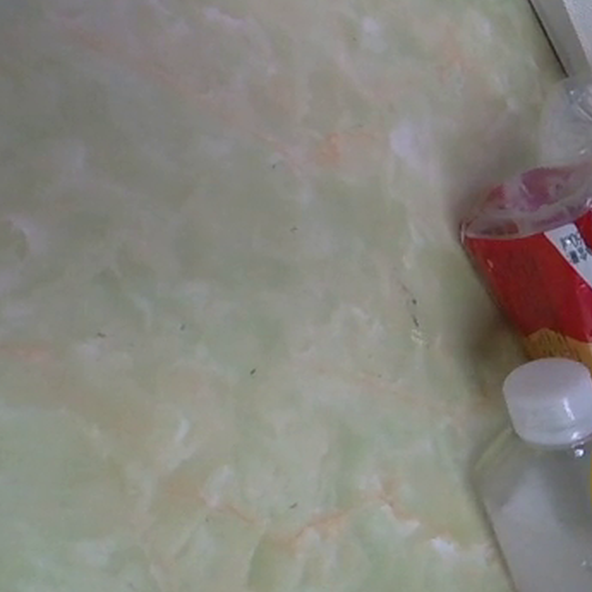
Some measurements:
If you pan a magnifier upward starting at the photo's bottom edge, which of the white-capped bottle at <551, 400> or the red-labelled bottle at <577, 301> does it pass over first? the white-capped bottle
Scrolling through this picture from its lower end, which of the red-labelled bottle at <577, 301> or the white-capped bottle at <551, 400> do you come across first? the white-capped bottle
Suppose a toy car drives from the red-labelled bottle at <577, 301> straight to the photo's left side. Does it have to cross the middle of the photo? yes
